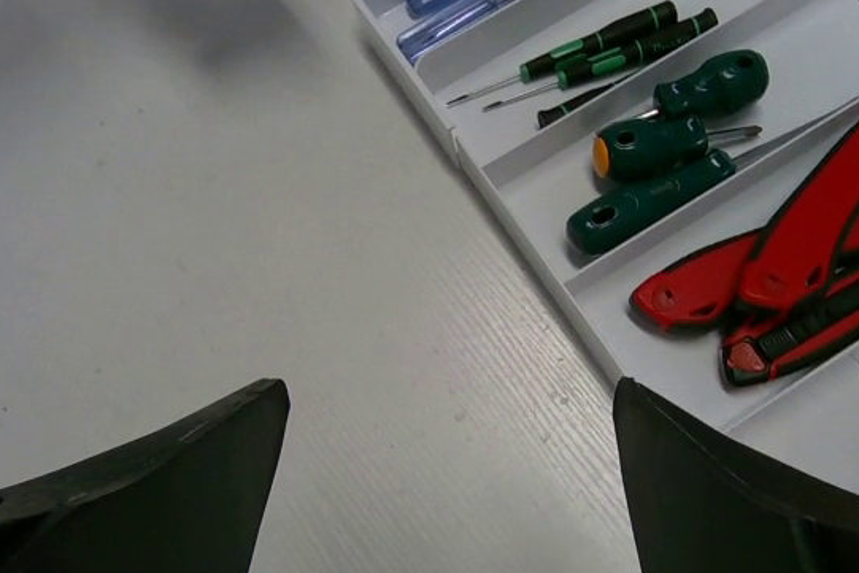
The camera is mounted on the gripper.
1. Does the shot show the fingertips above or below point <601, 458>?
above
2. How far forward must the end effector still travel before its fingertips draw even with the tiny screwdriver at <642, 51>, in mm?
280
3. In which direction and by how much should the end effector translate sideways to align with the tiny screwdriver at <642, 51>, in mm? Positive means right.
+104
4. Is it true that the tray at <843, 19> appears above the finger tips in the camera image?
yes
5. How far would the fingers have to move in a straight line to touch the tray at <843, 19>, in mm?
380
